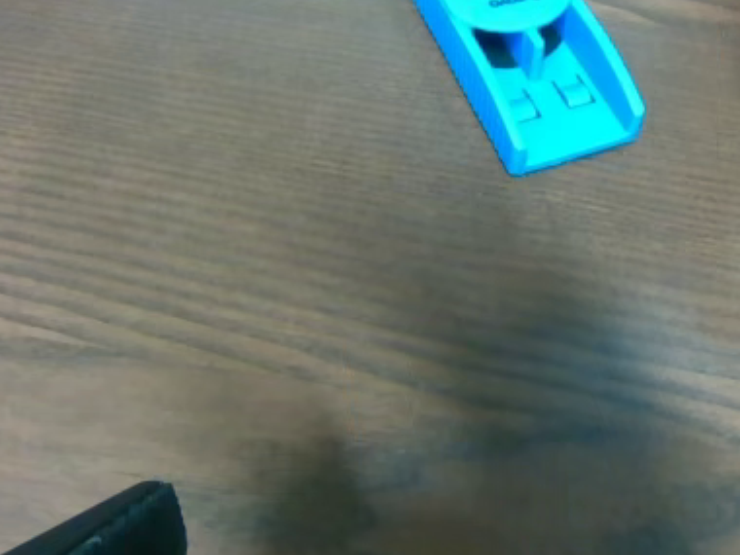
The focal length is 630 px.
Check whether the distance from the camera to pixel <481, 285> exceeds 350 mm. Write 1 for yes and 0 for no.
0
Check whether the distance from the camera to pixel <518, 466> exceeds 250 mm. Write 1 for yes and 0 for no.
0
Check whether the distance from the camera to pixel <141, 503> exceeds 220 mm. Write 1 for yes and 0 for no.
0
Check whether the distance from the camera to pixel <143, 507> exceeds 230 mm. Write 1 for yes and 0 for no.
0
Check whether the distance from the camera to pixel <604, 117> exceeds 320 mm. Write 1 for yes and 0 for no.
0
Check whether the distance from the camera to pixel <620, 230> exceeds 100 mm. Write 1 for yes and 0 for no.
1
